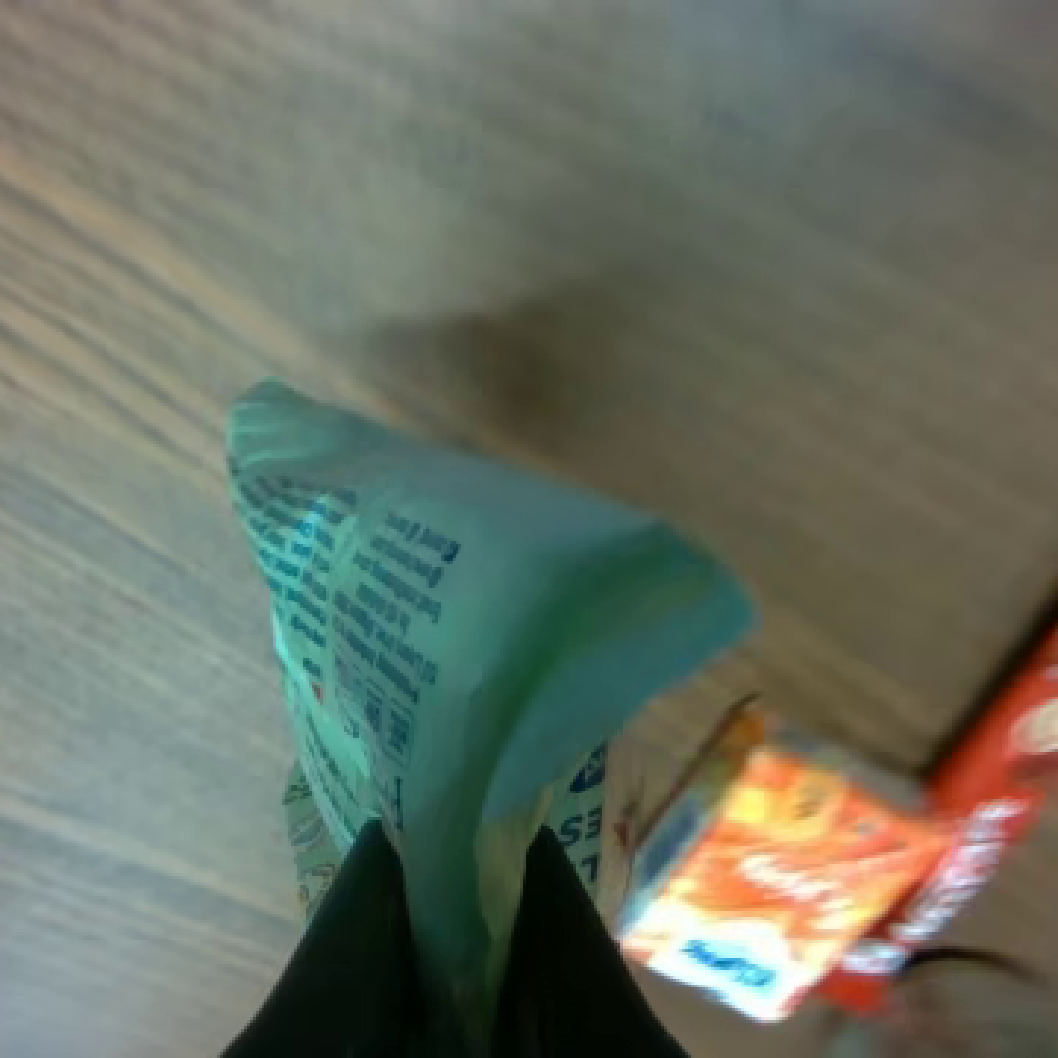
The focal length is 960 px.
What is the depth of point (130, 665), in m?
0.262
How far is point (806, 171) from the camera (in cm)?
20.8
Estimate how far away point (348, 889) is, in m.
0.076
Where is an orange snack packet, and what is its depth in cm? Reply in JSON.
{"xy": [786, 853], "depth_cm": 25.1}
